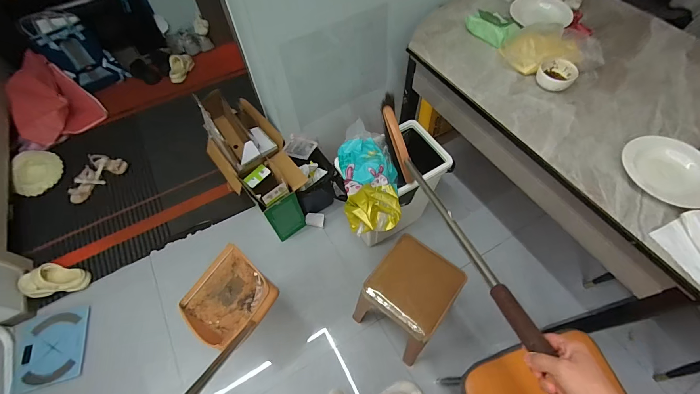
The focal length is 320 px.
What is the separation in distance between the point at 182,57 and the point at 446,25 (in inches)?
65.76

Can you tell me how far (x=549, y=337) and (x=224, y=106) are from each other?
129.5 cm

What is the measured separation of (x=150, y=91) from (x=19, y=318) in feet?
4.502

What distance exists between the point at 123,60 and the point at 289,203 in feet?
5.440

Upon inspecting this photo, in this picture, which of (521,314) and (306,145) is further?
(306,145)

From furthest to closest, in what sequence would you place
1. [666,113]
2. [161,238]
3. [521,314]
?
1. [161,238]
2. [666,113]
3. [521,314]

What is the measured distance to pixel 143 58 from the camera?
201.0 cm

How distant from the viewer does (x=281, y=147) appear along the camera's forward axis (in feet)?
4.531

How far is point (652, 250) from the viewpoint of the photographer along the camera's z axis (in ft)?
2.287

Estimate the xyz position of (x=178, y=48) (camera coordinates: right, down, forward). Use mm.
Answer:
(-1198, -1040, 2203)

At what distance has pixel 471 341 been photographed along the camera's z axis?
151.5cm

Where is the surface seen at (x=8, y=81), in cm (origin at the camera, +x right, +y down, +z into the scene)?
(-178.7, -60.6, 164.7)

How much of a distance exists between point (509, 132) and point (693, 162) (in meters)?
0.405

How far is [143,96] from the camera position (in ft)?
6.578

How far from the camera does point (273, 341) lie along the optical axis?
134.5 cm

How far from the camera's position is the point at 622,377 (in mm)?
1290

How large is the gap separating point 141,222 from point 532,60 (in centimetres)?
174.3

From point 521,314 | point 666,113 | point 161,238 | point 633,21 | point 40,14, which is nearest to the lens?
point 521,314

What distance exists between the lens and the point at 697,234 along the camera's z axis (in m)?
0.689

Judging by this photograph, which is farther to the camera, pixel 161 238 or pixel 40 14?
pixel 40 14

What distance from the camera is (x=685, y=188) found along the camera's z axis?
0.737 meters

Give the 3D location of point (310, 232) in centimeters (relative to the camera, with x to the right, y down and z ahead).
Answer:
(-18.7, 17.0, 151.1)
